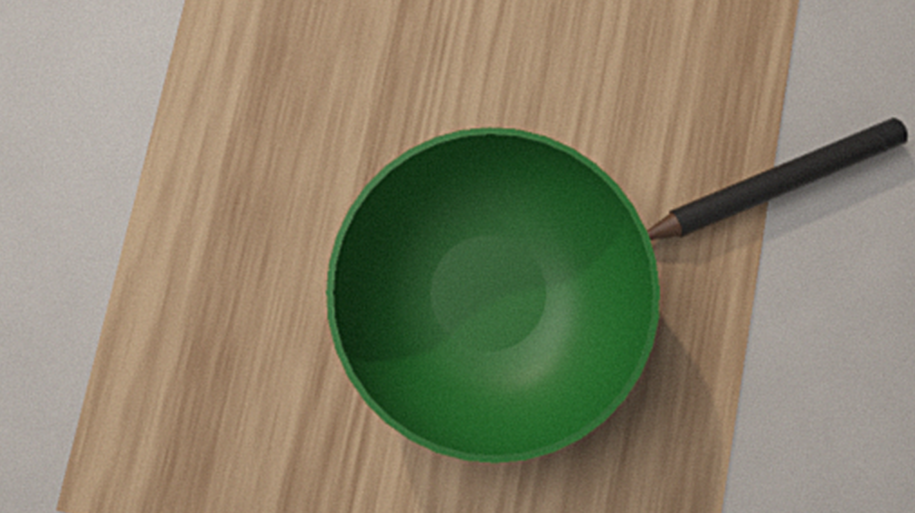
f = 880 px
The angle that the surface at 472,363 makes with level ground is 10°.
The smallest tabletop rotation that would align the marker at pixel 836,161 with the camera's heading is 65°.
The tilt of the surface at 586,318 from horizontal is 41°.
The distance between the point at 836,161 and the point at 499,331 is 7.0 inches.
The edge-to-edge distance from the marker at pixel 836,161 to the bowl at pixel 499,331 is 0.8 inches.
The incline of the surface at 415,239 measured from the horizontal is 37°.
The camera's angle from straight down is 4°.
